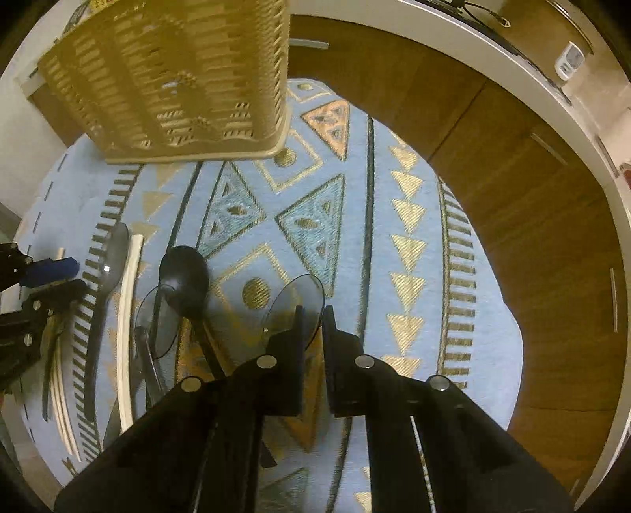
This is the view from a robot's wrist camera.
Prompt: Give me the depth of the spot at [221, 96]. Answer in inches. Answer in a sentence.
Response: Along the camera's viewing axis, the spot at [221, 96] is 4.4 inches out.

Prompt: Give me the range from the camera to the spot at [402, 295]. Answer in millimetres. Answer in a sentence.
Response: The camera is separated from the spot at [402, 295] by 149 millimetres.

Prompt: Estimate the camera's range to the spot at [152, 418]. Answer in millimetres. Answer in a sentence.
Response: The spot at [152, 418] lies at roughly 46 millimetres from the camera.

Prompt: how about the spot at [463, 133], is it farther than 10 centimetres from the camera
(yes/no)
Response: Yes.

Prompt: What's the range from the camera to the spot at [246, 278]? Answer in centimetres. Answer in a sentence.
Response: From the lens, the spot at [246, 278] is about 14.4 centimetres away.

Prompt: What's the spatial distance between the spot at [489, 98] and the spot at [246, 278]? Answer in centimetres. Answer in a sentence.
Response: A string stretched from the spot at [489, 98] to the spot at [246, 278] would measure 40.5 centimetres.

